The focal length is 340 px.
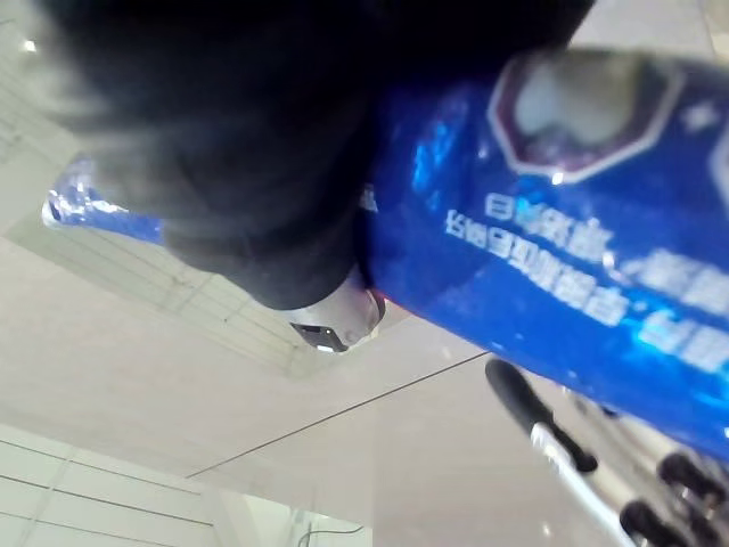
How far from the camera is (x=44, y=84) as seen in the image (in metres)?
0.06

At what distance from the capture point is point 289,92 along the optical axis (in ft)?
0.18

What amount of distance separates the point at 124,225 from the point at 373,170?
135 millimetres

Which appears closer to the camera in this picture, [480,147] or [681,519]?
[480,147]

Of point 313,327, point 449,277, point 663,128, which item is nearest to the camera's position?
point 663,128

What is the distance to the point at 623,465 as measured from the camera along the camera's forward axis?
6.84 inches

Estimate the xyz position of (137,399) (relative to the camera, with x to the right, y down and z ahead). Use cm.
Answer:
(-42.7, 22.2, 67.2)

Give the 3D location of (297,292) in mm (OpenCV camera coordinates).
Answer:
(-14, 1, 87)

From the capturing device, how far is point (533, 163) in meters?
0.06

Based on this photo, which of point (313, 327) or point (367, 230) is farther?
point (313, 327)

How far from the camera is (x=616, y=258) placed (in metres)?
0.05

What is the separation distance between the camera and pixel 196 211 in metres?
0.07

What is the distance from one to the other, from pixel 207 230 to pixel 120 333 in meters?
0.59

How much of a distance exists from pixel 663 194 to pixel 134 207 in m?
0.09

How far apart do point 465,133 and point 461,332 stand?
0.04 m

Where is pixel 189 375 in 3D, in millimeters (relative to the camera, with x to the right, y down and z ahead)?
(-288, 155, 599)

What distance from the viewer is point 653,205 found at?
50 mm

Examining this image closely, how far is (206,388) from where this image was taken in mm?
618

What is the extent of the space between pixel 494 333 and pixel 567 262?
2.2cm

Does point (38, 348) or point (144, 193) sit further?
point (38, 348)

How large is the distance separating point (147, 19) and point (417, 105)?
44 millimetres

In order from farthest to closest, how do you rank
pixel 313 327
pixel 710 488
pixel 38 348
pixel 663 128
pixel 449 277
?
pixel 38 348 > pixel 710 488 > pixel 313 327 > pixel 449 277 > pixel 663 128

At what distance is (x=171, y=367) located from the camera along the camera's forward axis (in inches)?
23.22
